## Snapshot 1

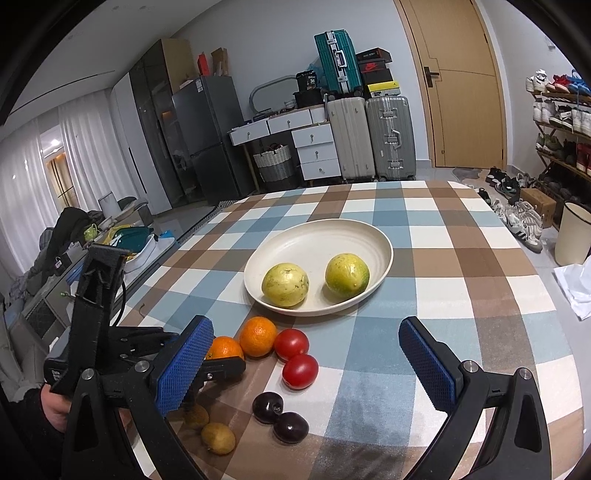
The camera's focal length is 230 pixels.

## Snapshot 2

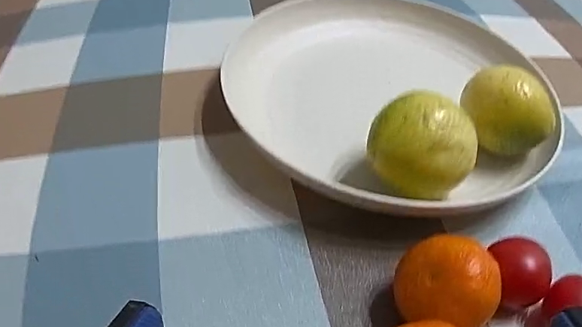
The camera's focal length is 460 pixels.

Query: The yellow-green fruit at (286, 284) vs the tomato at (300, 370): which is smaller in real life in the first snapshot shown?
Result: the tomato
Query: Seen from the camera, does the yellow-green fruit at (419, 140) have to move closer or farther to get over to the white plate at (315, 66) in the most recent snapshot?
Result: farther
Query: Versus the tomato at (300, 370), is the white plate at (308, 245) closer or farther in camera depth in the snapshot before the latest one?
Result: farther
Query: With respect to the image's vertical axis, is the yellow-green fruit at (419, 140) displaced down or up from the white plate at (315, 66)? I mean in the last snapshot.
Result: down
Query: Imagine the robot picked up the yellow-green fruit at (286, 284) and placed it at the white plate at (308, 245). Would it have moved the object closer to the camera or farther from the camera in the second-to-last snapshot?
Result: farther
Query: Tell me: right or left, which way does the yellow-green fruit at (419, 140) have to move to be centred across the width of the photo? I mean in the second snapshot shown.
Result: left
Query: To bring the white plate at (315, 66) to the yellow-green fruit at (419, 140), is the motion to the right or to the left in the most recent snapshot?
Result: right
